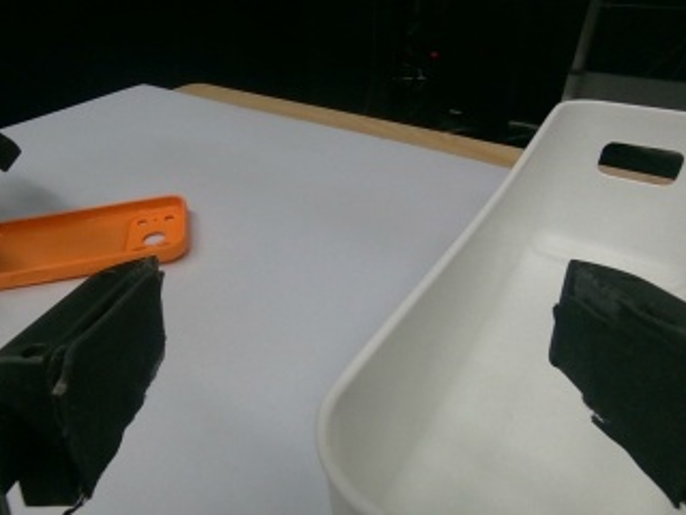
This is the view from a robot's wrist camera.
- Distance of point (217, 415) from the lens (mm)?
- 217 mm.
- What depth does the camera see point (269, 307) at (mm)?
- 277 mm.
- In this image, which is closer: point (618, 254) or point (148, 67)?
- Point (618, 254).
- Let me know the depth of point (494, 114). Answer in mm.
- 1751 mm.
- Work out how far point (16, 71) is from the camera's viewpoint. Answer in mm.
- 971 mm.
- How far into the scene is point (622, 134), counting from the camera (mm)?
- 281 mm.
